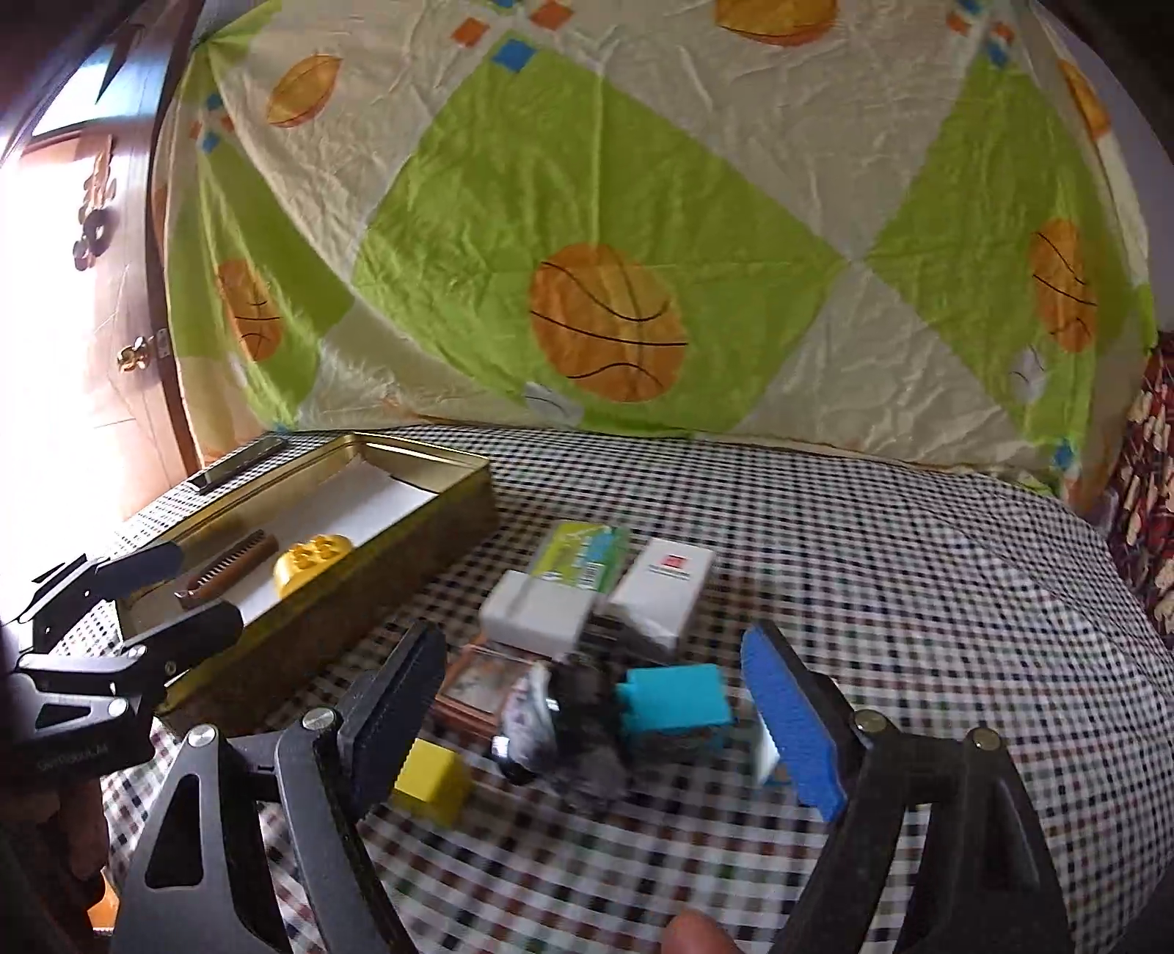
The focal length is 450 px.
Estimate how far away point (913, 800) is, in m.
0.052
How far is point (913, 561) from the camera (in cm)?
28.0
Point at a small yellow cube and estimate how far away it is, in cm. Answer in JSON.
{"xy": [434, 783], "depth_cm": 13.4}
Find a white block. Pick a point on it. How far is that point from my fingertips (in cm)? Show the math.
Where the fingertips would meet: pixel (596, 629), depth ≈ 12.9 cm
White block: pixel (532, 614), depth ≈ 20.3 cm
Forward = object depth - fingertip depth = 20.3 - 12.9 = 7.4 cm
Right of the fingertips ≈ -2.9 cm
Down from the fingertips ≈ 1.4 cm
Total distance = √(forward² + right² + down²) = √(7.4² + (-2.9)² + 1.4²) = 8.1 cm
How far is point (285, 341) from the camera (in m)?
0.488
